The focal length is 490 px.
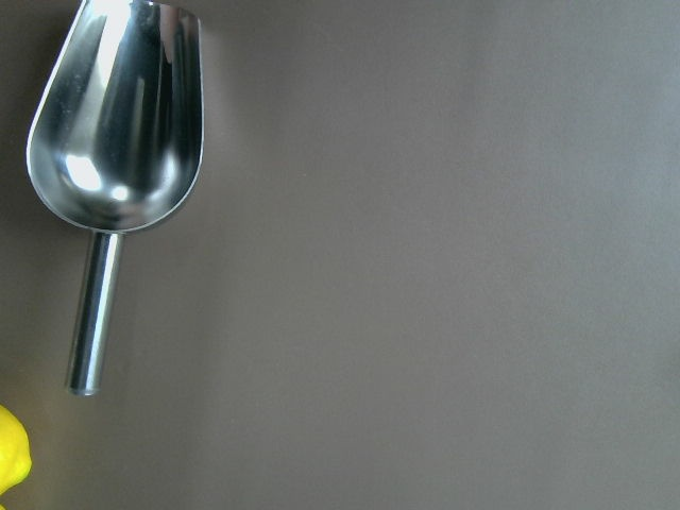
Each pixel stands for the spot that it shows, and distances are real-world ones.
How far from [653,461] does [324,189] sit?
32.1 cm

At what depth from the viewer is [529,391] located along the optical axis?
35.8 cm

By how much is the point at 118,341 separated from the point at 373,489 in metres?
0.21

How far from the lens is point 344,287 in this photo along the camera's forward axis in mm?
341

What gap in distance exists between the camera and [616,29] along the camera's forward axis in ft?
1.08

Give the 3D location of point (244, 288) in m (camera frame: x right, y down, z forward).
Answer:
(-0.066, 0.024, 0.338)

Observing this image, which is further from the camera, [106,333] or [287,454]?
[287,454]

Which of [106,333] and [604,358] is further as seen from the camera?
[604,358]

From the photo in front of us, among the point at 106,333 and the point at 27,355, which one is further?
the point at 27,355

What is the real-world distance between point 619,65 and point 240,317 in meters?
0.31

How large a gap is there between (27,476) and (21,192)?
200 mm

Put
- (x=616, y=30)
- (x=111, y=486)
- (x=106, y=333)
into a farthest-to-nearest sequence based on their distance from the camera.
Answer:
1. (x=111, y=486)
2. (x=616, y=30)
3. (x=106, y=333)

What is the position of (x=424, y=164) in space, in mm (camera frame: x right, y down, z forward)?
(56, -61, 333)

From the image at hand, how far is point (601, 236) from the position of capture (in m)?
0.35

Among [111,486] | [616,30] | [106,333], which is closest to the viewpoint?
[106,333]

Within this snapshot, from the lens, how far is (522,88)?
33.0 centimetres

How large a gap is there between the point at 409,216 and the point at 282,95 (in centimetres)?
11.7

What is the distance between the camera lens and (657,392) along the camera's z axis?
0.36 metres

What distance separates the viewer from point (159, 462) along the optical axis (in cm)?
35.1

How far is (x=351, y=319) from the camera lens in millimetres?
345

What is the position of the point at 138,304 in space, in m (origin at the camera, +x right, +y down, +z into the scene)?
(-0.139, 0.035, 0.336)

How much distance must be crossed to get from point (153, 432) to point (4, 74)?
0.26 m

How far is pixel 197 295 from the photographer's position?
1.106 feet
